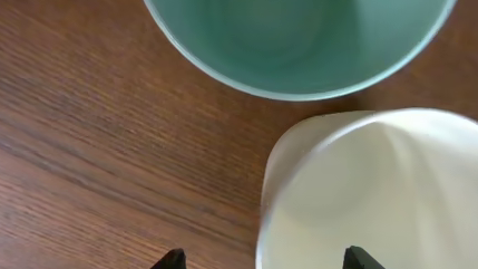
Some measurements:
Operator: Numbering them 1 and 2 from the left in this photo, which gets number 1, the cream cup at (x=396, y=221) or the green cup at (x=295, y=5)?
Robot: The green cup.
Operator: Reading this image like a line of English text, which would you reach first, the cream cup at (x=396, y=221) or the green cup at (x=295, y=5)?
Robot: The green cup.
